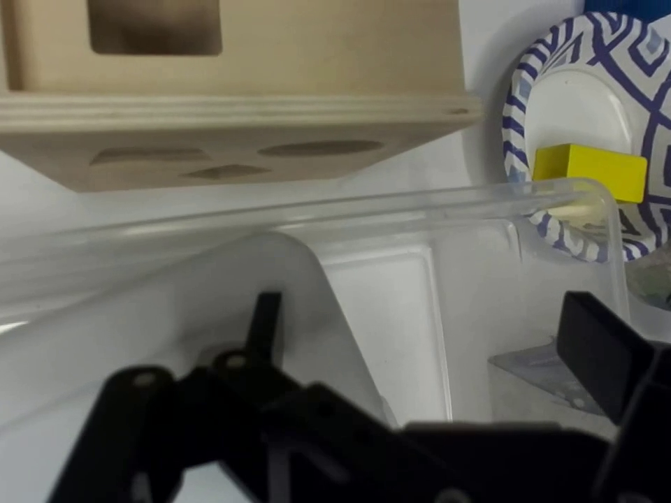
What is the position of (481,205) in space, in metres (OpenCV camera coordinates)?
(0.059, -0.019, 0.208)

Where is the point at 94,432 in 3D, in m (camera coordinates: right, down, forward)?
(-0.043, 0.033, 0.091)

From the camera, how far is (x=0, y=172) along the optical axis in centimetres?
23.9

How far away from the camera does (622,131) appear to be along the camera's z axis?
357 mm

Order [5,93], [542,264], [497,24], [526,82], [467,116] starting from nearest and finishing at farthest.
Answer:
[5,93]
[467,116]
[542,264]
[526,82]
[497,24]

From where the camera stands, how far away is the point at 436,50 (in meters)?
0.169

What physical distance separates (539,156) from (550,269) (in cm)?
10.7

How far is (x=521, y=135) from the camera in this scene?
292 millimetres

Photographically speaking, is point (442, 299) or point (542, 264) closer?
point (542, 264)

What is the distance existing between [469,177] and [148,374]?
0.259m

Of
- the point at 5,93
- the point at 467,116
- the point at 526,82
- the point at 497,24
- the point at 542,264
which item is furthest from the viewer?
the point at 497,24

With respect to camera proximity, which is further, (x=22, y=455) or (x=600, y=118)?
(x=600, y=118)

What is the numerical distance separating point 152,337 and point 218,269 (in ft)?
0.092

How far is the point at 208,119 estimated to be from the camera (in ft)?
0.455

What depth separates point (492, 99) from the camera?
32.7 cm

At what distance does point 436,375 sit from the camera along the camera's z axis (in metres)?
0.313

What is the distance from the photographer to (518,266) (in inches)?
11.30

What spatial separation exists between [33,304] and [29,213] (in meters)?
0.044

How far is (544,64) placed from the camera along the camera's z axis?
30.0 centimetres

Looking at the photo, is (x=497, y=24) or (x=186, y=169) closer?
(x=186, y=169)

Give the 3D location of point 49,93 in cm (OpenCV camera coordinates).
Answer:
(-7.1, -4.0, 12.6)

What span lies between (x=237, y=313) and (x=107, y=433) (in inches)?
2.78

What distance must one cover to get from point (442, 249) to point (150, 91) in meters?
0.206
